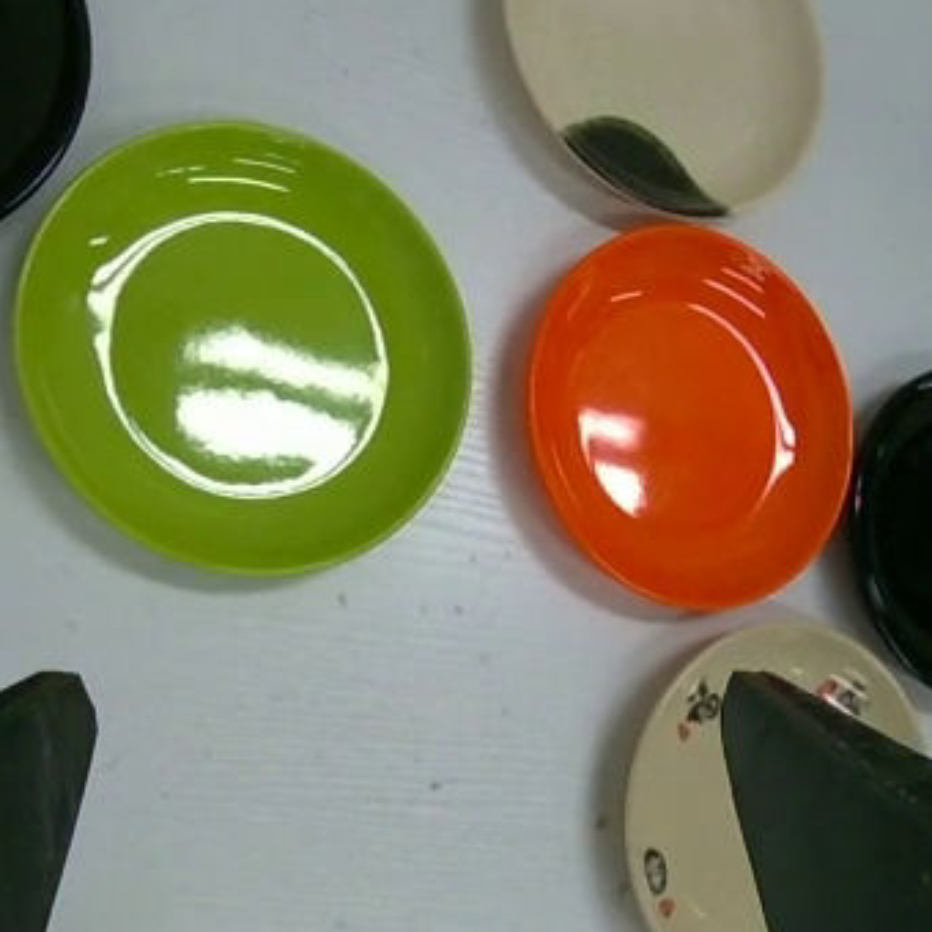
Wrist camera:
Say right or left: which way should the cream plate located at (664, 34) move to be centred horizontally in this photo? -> Left.
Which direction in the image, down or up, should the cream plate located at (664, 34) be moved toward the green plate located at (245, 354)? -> Down.
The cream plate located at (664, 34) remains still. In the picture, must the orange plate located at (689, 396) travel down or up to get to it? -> Up.
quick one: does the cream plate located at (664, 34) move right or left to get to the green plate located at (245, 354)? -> Left.
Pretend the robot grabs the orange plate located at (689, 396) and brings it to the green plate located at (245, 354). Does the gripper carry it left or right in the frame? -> Left.
